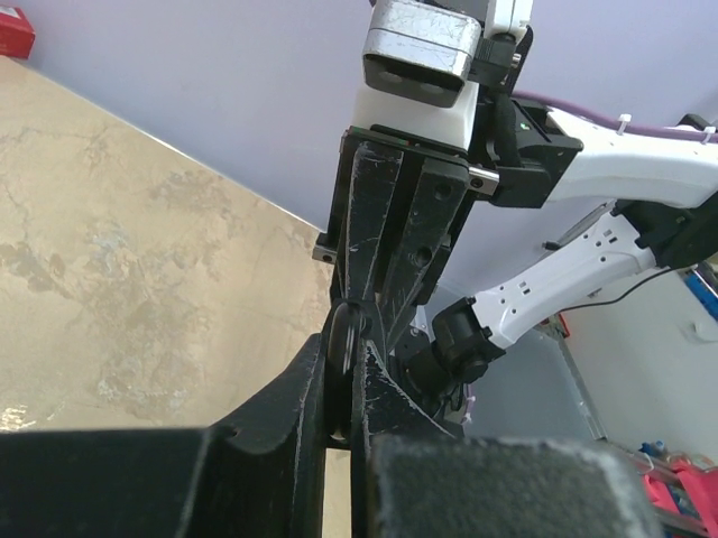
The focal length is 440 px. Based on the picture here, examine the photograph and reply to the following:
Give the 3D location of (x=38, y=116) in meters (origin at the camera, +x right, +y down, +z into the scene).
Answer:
(-0.385, -0.184, 0.508)

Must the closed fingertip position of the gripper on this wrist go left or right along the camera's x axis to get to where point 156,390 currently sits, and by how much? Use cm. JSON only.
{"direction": "left", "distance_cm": 18.2}

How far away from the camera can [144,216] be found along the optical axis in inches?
20.20

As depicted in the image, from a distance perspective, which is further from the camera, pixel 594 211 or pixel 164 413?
pixel 594 211

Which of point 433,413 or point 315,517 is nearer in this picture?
point 315,517

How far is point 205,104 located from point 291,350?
0.387 metres

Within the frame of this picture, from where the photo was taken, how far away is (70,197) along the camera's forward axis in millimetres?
465

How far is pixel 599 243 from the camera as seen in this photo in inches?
18.69

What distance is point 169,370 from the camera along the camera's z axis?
0.414 meters

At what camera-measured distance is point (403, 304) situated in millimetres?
216

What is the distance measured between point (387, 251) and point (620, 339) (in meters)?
2.727

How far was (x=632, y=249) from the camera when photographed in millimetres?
449

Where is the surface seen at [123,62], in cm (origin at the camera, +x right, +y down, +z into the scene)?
(-33.3, -29.0, 59.5)

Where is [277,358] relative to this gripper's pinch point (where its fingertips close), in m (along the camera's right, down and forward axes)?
(-0.094, 0.075, 0.358)

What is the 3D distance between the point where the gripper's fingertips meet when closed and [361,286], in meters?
0.066

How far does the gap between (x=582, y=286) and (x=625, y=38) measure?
372 mm

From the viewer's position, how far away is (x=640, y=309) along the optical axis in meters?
2.487

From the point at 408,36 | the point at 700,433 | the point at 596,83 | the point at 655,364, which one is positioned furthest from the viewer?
the point at 655,364

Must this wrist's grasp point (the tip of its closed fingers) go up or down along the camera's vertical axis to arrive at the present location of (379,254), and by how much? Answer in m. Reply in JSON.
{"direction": "up", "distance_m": 0.033}

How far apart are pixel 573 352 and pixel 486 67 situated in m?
2.843

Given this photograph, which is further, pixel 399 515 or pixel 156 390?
pixel 156 390

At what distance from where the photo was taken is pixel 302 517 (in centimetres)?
6.0

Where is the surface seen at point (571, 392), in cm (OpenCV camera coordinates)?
(44.0, 25.8, 93.0)

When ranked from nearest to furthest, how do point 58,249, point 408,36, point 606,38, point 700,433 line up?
1. point 408,36
2. point 58,249
3. point 606,38
4. point 700,433

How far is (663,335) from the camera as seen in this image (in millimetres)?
2322

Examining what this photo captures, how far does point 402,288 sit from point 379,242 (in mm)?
25
